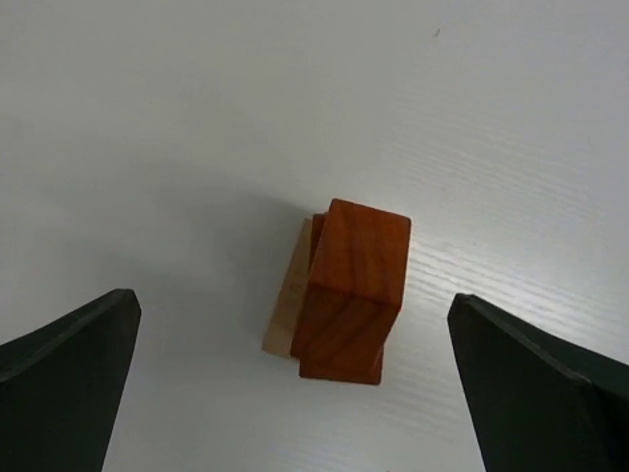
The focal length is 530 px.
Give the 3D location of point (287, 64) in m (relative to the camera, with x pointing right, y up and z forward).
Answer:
(-0.016, 0.097, 0.297)

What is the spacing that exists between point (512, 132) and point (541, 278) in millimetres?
81

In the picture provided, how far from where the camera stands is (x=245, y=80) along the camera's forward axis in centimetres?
29.7

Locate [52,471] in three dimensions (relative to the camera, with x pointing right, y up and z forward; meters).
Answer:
(-0.050, -0.045, 0.097)

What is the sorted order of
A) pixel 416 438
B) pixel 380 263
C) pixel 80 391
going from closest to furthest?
pixel 80 391 → pixel 380 263 → pixel 416 438

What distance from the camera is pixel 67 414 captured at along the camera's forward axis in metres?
0.10

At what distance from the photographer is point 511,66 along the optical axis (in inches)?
11.55

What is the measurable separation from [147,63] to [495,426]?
0.879ft

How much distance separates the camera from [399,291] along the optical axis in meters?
0.17

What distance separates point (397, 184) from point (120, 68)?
173mm

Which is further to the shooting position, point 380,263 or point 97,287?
point 97,287

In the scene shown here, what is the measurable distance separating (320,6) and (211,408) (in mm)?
235

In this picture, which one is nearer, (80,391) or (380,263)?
(80,391)

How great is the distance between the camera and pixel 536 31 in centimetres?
29.4

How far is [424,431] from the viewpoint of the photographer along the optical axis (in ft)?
0.94

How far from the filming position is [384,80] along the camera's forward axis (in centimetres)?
29.5

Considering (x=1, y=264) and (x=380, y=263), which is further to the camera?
(x=1, y=264)

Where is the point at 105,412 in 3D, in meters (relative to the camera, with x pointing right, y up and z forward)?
(-0.050, -0.042, 0.124)

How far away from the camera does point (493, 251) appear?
29.0cm

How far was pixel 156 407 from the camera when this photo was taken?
291mm

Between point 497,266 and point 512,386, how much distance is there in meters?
0.19

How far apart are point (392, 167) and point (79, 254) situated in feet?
0.60

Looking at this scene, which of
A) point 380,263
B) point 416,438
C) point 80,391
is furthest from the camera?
point 416,438
